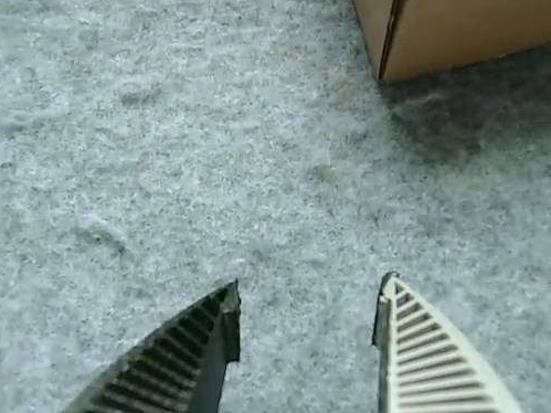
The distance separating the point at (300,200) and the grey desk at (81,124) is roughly three inches.
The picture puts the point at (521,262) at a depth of six inches.
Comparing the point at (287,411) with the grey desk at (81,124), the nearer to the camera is the point at (287,411).
